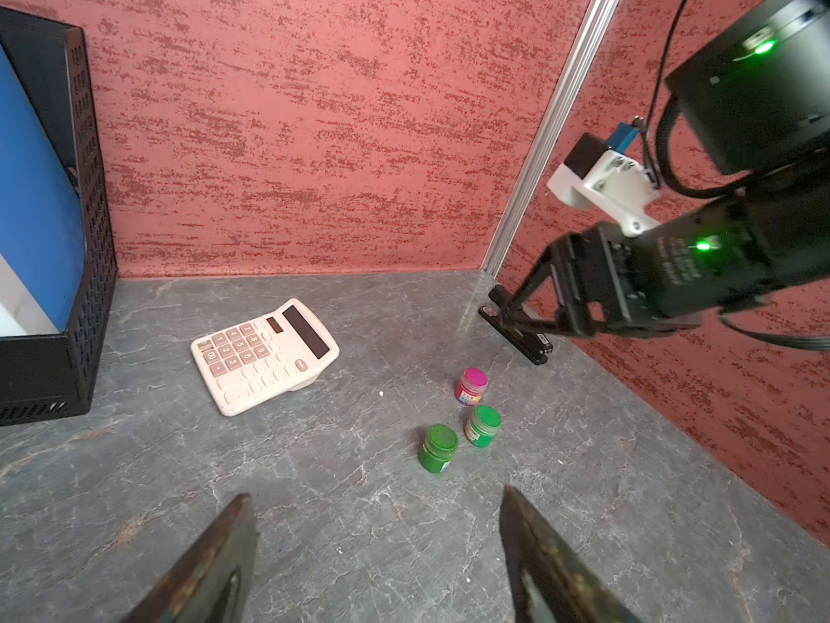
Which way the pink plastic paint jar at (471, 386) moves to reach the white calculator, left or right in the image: left.
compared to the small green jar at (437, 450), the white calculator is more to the left in this shot.
